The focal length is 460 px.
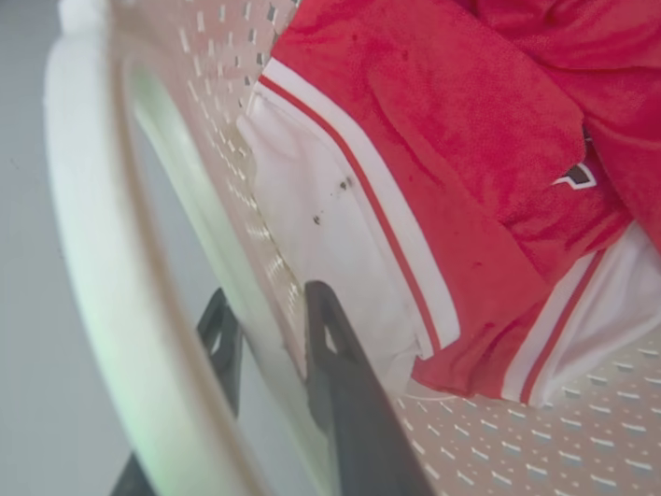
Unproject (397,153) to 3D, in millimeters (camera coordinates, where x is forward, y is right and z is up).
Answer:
(207, 29, 42)

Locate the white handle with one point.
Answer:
(101, 226)

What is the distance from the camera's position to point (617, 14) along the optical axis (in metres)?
0.187

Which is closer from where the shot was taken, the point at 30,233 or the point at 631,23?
the point at 631,23

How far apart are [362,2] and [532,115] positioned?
0.287ft

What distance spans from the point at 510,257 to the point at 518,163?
40 mm

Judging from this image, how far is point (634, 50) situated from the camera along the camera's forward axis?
0.620 feet

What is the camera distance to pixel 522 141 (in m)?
0.202

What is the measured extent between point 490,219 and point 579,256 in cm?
5.4

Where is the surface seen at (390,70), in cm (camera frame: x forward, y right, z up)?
(20.8, 2.6, 7.8)

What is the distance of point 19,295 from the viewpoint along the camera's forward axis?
242 millimetres

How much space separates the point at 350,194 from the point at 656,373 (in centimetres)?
15.3

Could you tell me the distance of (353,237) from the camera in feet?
0.681

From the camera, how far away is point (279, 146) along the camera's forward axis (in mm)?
208

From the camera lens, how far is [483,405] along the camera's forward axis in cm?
21.9

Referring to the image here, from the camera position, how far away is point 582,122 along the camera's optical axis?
202mm
